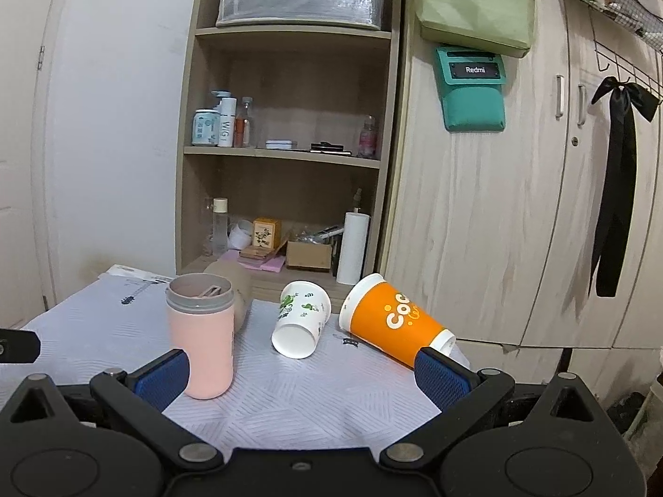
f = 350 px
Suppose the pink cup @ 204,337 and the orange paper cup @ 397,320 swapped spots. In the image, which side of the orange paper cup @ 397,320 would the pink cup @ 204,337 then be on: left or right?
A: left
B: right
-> B
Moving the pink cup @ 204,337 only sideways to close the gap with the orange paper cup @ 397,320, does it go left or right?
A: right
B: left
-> A
